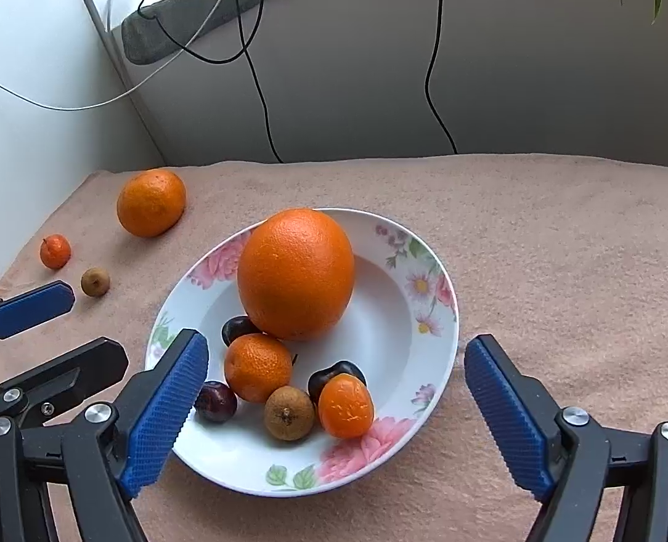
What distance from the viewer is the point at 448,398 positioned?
0.588 feet

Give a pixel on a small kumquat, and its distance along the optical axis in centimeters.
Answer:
[345, 406], 15.2 centimeters

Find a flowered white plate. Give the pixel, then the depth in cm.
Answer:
[393,340], 19.9 cm

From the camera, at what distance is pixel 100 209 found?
0.409 meters

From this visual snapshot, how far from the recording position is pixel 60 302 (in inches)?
6.70

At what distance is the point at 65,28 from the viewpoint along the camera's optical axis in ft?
1.227

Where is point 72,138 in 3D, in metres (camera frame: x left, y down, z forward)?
(0.395, -0.189, 0.446)

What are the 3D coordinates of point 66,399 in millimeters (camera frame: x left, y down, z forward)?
(91, 46, 101)

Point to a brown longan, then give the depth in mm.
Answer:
(289, 414), 168 mm

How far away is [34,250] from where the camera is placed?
39.2 centimetres

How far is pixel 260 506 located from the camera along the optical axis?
0.161 m

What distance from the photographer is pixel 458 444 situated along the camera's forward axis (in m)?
0.162

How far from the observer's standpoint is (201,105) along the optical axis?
50.1 cm

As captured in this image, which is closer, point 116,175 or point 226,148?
point 116,175

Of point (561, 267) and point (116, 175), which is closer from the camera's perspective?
point (561, 267)

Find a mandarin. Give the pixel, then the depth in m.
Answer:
(259, 368), 0.180 m

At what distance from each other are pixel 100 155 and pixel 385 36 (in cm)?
46.1

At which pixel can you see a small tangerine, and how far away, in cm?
[55, 252], 34.4 cm

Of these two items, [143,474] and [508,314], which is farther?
[508,314]

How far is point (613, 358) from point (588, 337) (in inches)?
0.81

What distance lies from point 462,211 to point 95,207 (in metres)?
0.434

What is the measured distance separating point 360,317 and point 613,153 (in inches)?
15.69
